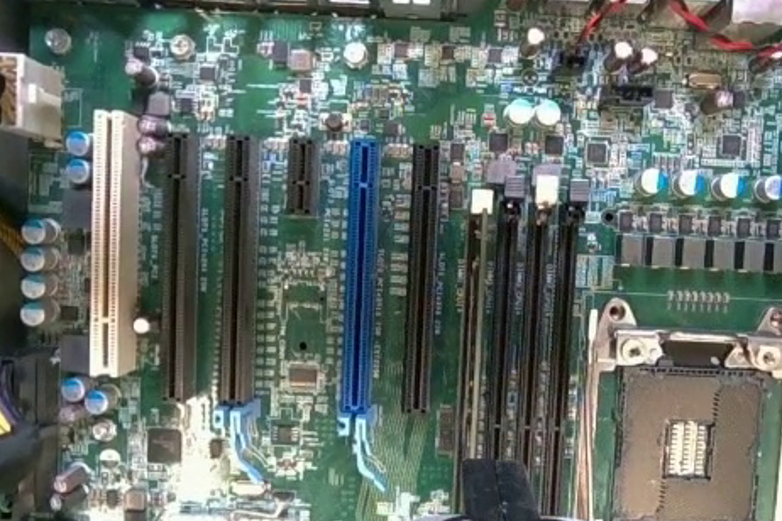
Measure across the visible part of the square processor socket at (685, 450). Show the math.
Actual size ≈ 4.8 cm
Opposite edges: (620, 446), (756, 456)
Apparent size = √((756 - 620)² + (456 - 446)²) = 136 px
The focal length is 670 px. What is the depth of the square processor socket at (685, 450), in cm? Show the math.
Distance from the camera = focal length · actual size / apparent size = 670 · 4.8 / 136 = 23.6 cm
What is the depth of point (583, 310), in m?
0.227
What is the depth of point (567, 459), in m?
0.229
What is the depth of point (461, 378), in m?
0.227
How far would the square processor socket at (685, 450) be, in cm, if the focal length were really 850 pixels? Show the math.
Distance from the camera = focal length · actual size / apparent size = 850 · 4.8 / 136 = 30.0 cm
